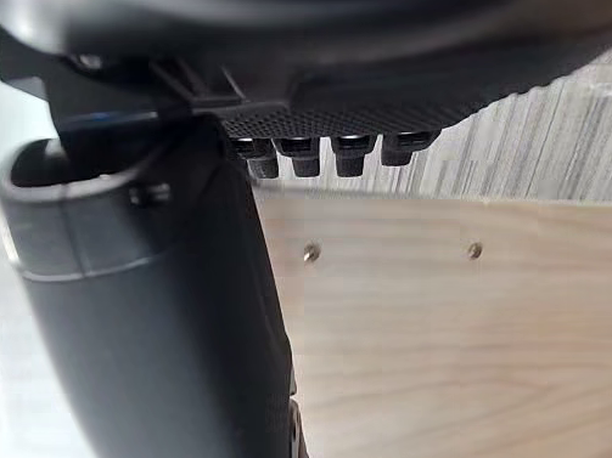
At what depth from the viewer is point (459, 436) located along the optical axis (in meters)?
0.226

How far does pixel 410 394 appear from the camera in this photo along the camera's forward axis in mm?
213

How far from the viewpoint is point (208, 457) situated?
65 millimetres

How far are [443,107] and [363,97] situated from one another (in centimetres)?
1.6

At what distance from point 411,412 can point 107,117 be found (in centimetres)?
22.5

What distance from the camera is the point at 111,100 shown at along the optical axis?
5.2 centimetres

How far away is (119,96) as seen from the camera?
5.2 cm

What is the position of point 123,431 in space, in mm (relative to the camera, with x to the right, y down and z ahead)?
(-30, 34, 62)

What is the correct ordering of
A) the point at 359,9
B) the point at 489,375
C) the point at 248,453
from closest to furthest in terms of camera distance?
the point at 359,9 → the point at 248,453 → the point at 489,375

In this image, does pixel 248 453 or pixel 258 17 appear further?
pixel 248 453

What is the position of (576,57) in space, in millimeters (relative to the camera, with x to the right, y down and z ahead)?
(38, -24, 50)

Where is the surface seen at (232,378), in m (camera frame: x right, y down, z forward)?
(-0.013, 0.026, 0.064)

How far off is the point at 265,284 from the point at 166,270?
0.092 feet

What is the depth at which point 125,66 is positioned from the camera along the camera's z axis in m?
0.052

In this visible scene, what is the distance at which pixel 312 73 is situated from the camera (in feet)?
0.171

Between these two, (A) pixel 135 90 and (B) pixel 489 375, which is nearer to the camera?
(A) pixel 135 90

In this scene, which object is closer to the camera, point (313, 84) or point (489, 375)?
point (313, 84)

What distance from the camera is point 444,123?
0.241ft

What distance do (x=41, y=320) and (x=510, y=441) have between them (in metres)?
0.276

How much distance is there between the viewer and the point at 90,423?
0.063 m

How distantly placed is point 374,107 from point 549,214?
0.186m

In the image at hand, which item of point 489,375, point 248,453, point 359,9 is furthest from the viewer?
point 489,375

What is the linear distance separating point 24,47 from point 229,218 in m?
0.036
